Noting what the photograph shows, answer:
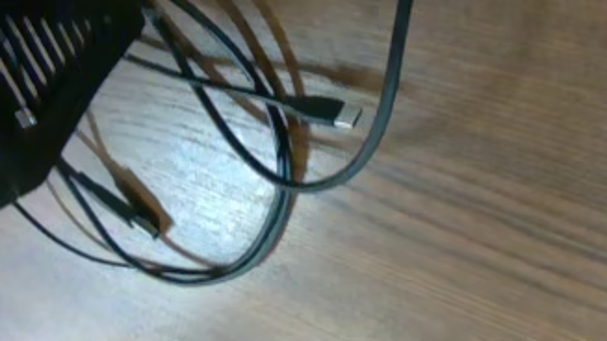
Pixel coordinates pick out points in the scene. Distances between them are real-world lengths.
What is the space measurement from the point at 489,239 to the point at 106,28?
0.502 feet

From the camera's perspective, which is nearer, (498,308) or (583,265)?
(583,265)

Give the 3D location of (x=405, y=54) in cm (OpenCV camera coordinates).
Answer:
(3.3, -3.7, 19.3)

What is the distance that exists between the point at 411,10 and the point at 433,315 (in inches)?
4.66

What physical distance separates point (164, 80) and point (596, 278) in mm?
190

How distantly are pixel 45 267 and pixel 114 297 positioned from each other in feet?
0.217

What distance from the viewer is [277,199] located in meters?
0.256

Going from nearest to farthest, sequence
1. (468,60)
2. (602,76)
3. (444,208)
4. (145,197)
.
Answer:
1. (602,76)
2. (468,60)
3. (444,208)
4. (145,197)

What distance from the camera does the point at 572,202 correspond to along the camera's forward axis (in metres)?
0.177

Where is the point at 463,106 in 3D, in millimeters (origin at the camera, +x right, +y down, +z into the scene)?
(51, -20, 188)

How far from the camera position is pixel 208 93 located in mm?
256

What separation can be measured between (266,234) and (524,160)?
126mm

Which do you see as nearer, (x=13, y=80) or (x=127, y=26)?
(x=13, y=80)

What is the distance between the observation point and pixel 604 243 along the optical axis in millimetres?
176

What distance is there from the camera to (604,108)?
0.526 ft

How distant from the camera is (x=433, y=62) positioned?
0.616 ft

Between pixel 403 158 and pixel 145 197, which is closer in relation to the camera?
pixel 403 158

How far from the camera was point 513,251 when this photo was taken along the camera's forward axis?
19.8cm

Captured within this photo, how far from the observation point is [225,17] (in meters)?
0.233

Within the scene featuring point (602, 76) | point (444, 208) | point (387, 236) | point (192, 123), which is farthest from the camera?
point (192, 123)

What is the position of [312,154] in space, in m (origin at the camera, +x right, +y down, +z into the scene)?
(0.005, -0.006, 0.235)

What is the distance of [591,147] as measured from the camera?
167mm

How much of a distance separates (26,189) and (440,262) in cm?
13.8
